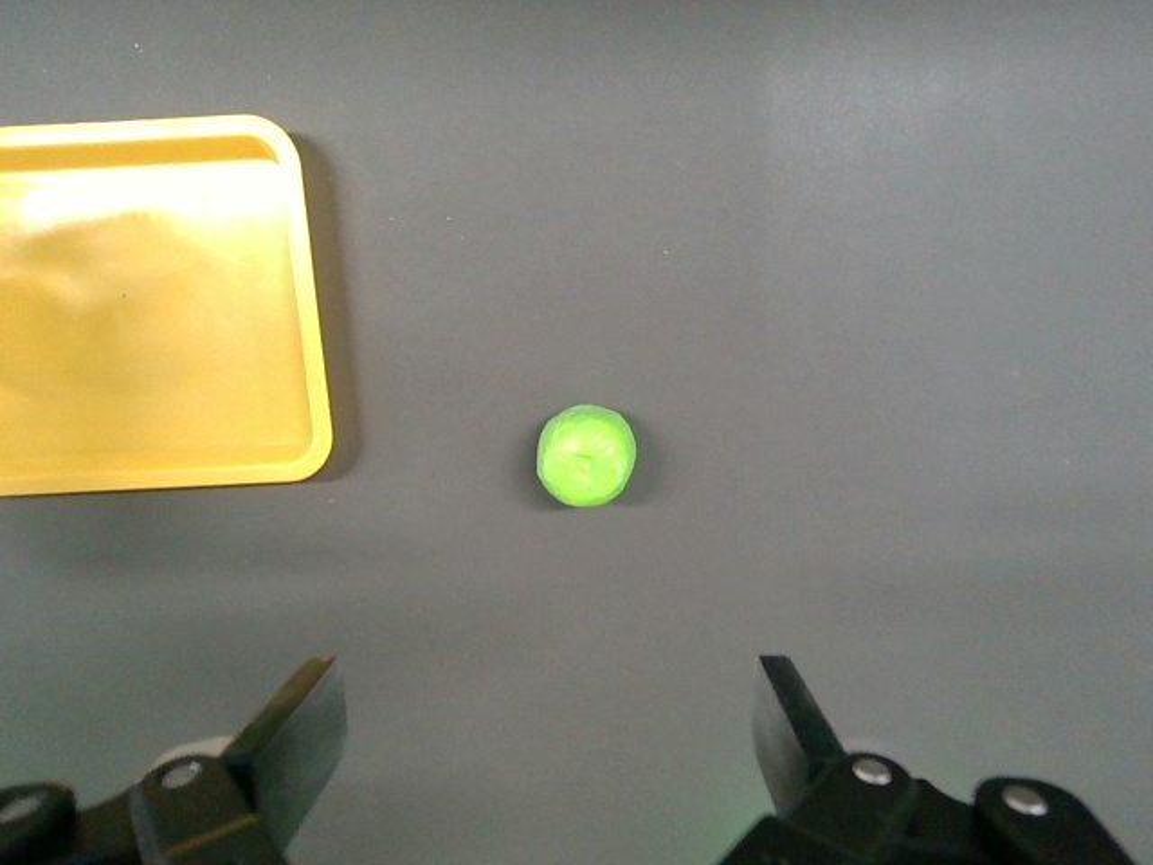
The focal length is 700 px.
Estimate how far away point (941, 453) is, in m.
0.557
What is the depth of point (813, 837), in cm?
8.6
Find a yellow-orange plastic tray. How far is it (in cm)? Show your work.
Location: (163, 359)
Edge pixels: (150, 122), (166, 485)
Span in pixels = √((166 - 150)² + (485 - 122)²) = 363 px
True span ≈ 26.4 cm
Depth = focal length × true span / span in pixels = 700 × 26.4 / 363 = 50.9 cm
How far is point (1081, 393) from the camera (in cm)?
54.8
